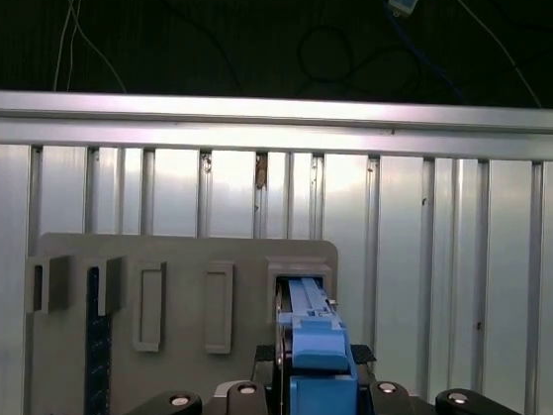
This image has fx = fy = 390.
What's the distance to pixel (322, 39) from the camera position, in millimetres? 1105
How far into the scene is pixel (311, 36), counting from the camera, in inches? 43.5
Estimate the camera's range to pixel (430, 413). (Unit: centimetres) 10.8
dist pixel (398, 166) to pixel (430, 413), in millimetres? 197
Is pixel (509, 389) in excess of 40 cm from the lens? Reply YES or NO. NO.
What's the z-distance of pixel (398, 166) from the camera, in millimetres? 279
